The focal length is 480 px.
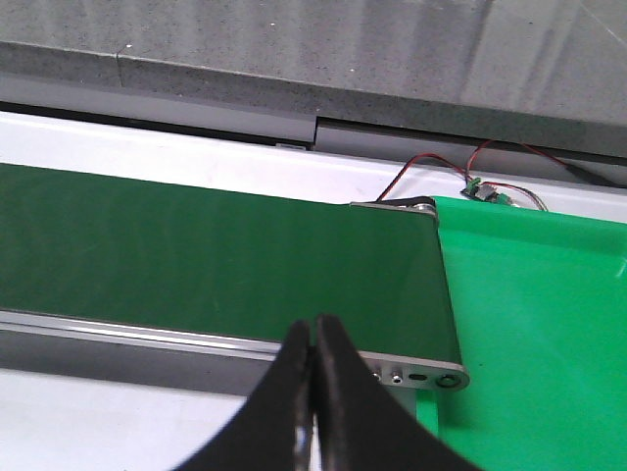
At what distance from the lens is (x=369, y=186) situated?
540 mm

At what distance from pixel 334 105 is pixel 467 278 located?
0.232 metres

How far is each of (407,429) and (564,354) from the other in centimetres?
38.1

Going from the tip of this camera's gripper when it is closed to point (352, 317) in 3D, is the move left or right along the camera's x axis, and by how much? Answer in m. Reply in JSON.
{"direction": "right", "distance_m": 0.023}

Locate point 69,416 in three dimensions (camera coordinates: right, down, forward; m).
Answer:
(-0.167, 0.129, 0.326)

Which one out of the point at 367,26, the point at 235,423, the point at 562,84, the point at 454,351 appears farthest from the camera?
the point at 367,26

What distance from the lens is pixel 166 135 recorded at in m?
0.572

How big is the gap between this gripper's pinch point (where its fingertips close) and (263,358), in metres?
0.207

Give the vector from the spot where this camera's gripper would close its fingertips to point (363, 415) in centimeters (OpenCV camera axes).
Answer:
(0.6, -0.3, -4.4)

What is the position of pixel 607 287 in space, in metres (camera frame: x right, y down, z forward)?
(0.273, 0.058, 0.455)

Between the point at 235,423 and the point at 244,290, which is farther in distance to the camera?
the point at 244,290

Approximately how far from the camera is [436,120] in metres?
0.528

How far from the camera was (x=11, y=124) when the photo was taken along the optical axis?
1.839ft

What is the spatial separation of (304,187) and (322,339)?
435mm

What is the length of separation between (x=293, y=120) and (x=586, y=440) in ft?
1.348

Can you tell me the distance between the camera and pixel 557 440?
338 mm

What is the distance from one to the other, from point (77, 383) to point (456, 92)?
45.6 cm

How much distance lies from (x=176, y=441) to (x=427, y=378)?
0.170 meters

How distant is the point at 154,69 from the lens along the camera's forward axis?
1.695 ft

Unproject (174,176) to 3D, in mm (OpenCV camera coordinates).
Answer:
(-155, -53, 523)

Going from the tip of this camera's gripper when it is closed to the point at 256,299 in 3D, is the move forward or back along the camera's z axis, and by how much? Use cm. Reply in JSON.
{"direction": "forward", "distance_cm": 21.3}

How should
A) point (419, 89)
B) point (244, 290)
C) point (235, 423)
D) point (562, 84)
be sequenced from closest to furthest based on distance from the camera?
point (235, 423), point (244, 290), point (419, 89), point (562, 84)

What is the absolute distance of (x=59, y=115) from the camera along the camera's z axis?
0.578 meters

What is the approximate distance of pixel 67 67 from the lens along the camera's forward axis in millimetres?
523

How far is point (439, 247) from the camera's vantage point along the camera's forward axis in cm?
38.6

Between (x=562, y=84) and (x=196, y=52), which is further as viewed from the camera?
(x=562, y=84)

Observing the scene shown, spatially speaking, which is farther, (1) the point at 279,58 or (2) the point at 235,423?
(1) the point at 279,58
